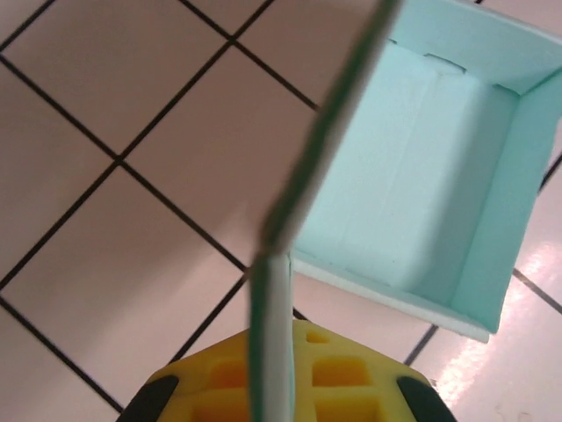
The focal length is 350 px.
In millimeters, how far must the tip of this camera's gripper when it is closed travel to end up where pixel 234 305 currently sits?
105

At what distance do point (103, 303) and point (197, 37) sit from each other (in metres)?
0.166

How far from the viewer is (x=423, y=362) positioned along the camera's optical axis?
0.634 feet

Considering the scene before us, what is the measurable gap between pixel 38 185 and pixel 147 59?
98mm

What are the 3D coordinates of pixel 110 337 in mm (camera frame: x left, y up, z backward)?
(93, -68, -190)

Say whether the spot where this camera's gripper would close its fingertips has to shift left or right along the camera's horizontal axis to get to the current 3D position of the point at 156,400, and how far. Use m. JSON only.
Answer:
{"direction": "left", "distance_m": 0.022}

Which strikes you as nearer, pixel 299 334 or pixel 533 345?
pixel 299 334

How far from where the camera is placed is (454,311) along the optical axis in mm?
189

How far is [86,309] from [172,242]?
2.34 inches

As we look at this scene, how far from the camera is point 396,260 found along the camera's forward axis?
0.199 meters

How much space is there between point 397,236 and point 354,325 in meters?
0.057

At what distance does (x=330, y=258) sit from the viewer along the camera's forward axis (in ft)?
0.649

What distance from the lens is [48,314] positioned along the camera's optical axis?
0.190 m

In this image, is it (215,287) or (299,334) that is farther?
(215,287)

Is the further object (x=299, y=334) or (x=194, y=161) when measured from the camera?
(x=194, y=161)

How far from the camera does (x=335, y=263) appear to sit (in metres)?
0.198

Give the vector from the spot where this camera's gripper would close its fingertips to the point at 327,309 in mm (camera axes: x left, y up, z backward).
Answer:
(-25, -20, -101)

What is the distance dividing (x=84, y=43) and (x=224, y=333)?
0.629ft

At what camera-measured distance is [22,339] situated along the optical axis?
0.188m

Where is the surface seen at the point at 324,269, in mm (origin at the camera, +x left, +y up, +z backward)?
(-21, -27, -164)

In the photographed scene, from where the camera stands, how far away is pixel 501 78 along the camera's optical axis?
20.6cm

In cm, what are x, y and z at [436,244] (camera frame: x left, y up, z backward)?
(-9.1, -1.8, -20.0)

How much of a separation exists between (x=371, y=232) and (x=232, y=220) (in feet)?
0.265

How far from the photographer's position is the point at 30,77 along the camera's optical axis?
0.674 ft

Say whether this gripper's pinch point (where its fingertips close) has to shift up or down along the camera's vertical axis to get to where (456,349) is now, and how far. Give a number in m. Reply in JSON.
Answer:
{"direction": "down", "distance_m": 0.043}
